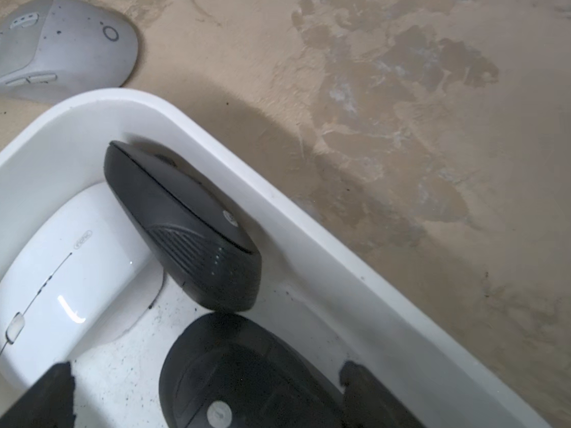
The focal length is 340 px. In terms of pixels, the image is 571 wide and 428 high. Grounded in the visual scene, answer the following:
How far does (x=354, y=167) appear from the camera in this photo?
8.38 inches

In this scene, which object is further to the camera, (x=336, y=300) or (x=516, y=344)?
(x=516, y=344)

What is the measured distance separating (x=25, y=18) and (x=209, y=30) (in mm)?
119

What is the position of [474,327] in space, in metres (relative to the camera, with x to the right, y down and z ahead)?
(0.088, 0.051, 0.198)

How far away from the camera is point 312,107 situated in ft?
0.72

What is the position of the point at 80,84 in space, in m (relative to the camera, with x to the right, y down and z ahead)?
(-0.129, -0.077, 0.191)

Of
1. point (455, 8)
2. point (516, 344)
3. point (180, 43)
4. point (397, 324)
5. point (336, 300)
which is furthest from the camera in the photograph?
point (455, 8)

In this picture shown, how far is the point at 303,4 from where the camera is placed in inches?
9.44

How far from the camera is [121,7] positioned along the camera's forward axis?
229mm

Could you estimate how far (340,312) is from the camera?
0.567 ft

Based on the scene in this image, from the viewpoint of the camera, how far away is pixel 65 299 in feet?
0.48

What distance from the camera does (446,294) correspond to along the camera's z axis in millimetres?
200

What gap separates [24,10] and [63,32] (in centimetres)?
3.8

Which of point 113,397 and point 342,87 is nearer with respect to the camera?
point 113,397

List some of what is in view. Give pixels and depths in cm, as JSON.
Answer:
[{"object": "black mouse", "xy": [252, 412], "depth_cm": 14.6}]

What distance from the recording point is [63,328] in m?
0.15

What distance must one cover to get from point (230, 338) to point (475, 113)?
18.6 cm

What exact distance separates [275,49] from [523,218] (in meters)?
0.17
